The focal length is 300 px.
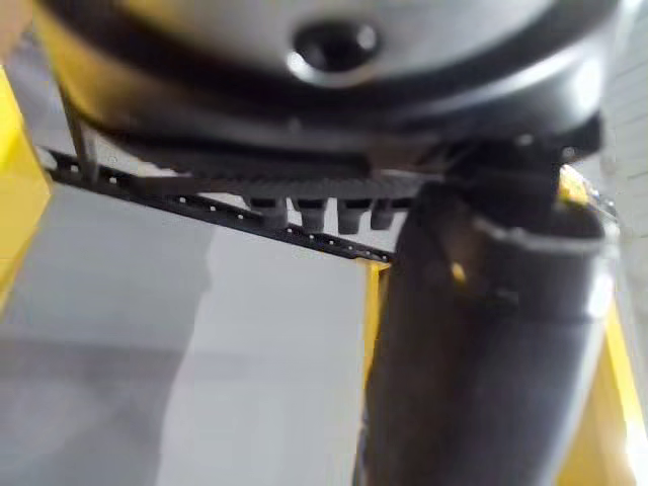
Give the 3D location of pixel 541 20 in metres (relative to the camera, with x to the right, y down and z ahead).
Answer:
(0.029, -0.034, 0.042)

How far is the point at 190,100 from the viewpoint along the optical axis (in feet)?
0.156

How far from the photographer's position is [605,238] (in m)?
0.044

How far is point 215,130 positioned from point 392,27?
0.031m

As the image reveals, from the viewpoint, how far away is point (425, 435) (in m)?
0.055

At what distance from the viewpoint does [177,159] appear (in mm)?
58

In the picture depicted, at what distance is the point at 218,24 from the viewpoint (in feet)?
0.135

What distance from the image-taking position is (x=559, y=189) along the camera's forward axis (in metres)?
0.048

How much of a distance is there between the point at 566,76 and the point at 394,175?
1.17 inches

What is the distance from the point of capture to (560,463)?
0.051 meters

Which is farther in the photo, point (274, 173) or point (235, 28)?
point (274, 173)

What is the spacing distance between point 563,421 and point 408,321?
2.8cm

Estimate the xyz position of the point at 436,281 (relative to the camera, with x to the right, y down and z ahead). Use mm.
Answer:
(17, 4, 52)

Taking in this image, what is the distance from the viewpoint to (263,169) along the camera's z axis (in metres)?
0.061

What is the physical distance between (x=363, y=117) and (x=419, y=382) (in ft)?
0.155

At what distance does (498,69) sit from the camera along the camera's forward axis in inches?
1.75

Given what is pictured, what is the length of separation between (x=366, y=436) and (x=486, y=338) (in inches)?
1.59

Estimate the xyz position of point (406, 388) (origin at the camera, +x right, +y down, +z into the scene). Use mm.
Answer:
(13, 25, 58)

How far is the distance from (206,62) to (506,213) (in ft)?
0.168
